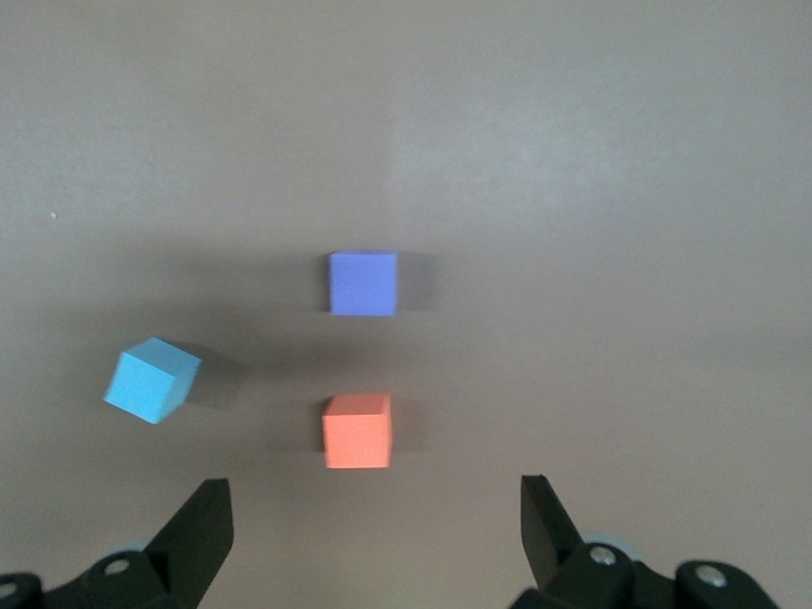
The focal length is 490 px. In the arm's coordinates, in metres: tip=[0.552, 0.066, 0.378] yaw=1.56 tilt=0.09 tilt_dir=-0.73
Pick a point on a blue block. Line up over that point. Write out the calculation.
Blue block: at (154, 377)
Going straight down, the gripper lands at: (417, 296)
Gap right in the image ≈ -0.268 m
Gap up in the image ≈ -0.072 m
Image right, in the arm's axes = (cos(yaw), sin(yaw)) = (cos(1.56), sin(1.56)) = (0.011, 1.000)
Image up, in the arm's axes = (-sin(yaw), cos(yaw)) = (-1.000, 0.011)
Move = gap right · image right + gap up · image up = -0.268 · (0.011, 1.000) + (-0.072) · (-1.000, 0.011) = (0.069, -0.269) m
Target = tip + move = (0.552, 0.066) + (0.069, -0.269) = (0.621, -0.203) m
Distance to move = √(0.069² + (-0.269)²) = 0.278 m
Lined up already (within 0.02 m)? 0.278 ≥ 0.02, so no
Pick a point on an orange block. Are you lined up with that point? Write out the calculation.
Orange block: at (357, 421)
Going straight down, the gripper lands at: (417, 296)
Gap right in the image ≈ -0.062 m
Gap up in the image ≈ -0.123 m
Image right, in the arm's axes = (cos(yaw), sin(yaw)) = (cos(1.56), sin(1.56)) = (0.011, 1.000)
Image up, in the arm's axes = (-sin(yaw), cos(yaw)) = (-1.000, 0.011)
Move = gap right · image right + gap up · image up = -0.062 · (0.011, 1.000) + (-0.123) · (-1.000, 0.011) = (0.122, -0.063) m
Target = tip + move = (0.552, 0.066) + (0.122, -0.063) = (0.674, 0.003) m
Distance to move = √(0.122² + (-0.063)²) = 0.137 m
Lined up (within 0.02 m)? 0.137 ≥ 0.02, so no
